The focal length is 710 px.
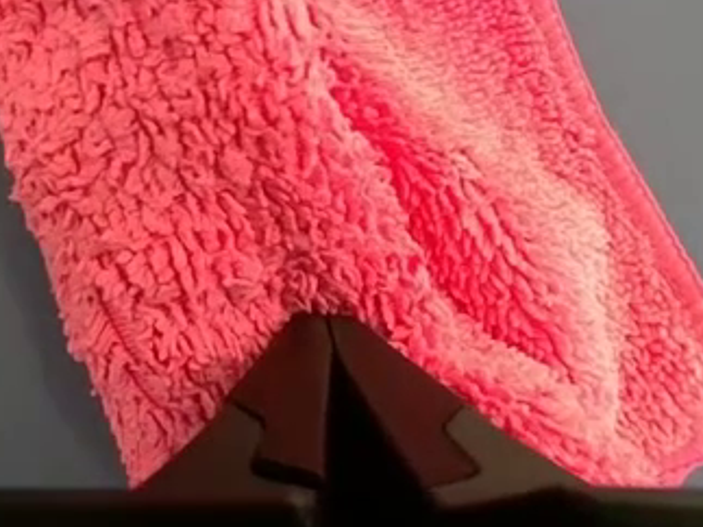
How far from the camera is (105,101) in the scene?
0.337ft

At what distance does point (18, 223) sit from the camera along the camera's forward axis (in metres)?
0.121

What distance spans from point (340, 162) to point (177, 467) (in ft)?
0.192

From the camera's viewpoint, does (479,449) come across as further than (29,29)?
No

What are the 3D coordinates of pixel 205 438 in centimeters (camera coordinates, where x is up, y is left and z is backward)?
(-1.7, 1.4, -6.6)

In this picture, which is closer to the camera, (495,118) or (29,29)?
(29,29)

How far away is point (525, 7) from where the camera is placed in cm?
14.9

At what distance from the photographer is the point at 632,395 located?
143 mm

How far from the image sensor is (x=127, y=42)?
10.2cm

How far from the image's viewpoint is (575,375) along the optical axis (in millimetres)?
130

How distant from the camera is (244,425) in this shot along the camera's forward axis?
0.226ft

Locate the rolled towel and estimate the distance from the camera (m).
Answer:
[301, 301], 0.108 m

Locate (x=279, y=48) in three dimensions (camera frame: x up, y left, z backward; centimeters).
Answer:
(3.2, 1.1, -10.4)

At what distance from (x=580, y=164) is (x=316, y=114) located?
68 mm

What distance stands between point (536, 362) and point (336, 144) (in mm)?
53

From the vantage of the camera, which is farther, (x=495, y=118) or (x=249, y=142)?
(x=495, y=118)

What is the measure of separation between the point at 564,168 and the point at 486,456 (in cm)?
9.6

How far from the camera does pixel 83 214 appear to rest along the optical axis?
10.4 centimetres
